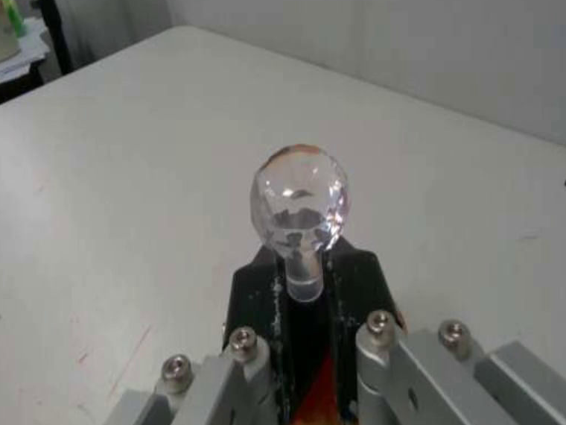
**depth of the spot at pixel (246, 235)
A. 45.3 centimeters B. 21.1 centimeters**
B.

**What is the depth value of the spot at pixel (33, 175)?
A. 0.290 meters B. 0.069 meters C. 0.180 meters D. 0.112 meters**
A.

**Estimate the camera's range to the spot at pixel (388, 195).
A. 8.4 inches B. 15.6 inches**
A.

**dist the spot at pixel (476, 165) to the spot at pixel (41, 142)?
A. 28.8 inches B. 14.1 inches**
B.

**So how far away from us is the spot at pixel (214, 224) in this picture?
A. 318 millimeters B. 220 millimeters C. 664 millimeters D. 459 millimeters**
B.

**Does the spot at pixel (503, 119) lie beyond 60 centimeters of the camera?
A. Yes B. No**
B.

